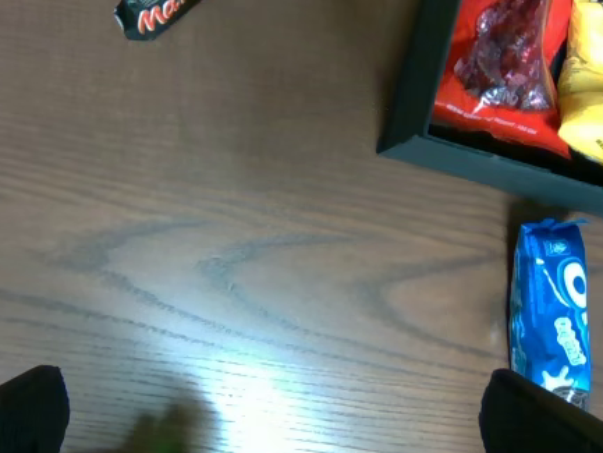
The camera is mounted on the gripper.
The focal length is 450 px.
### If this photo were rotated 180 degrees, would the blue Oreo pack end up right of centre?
no

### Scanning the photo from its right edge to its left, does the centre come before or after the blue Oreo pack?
after

